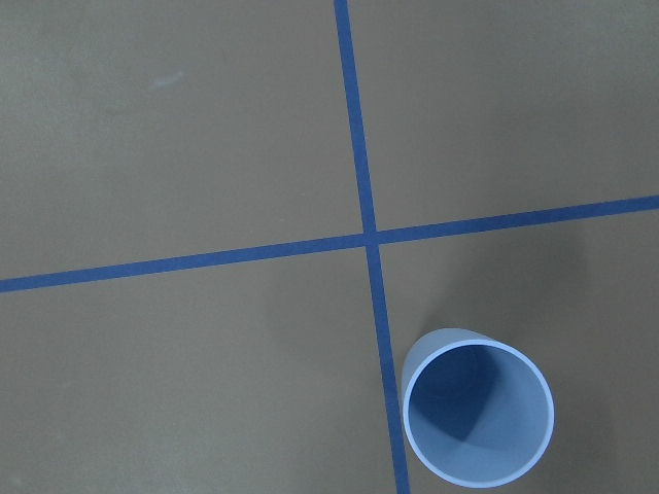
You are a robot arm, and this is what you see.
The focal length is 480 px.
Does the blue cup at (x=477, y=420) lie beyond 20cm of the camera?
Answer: Yes
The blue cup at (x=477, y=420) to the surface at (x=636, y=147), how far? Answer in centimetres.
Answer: About 22.9cm, straight-line.
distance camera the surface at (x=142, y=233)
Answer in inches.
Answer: The surface at (x=142, y=233) sits about 14.7in away.
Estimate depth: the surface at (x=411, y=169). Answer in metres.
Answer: I'd say 0.361m.
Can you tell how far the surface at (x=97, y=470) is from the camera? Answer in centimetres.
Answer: It's about 37.7cm away.
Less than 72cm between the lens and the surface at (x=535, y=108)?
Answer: Yes
